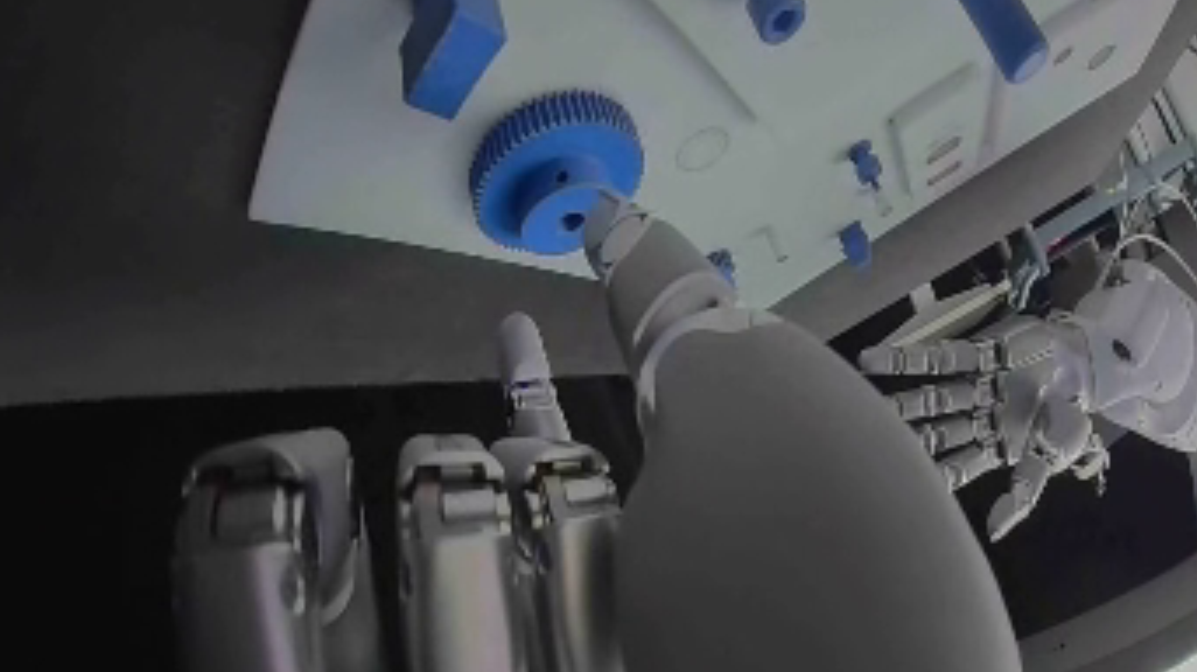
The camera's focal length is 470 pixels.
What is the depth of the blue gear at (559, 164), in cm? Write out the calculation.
True size ≈ 5.4 cm
Edge pixels: (490, 233), (619, 105)
Size in pixels = √((619 - 490)² + (233 - 105)²) = 182 px
Distance from the camera = focal length × true size / size in pixels = 470 × 5.4 / 182 = 13.9 cm
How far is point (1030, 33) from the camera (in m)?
0.09
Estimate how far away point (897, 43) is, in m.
0.14
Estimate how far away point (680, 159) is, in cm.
18.0
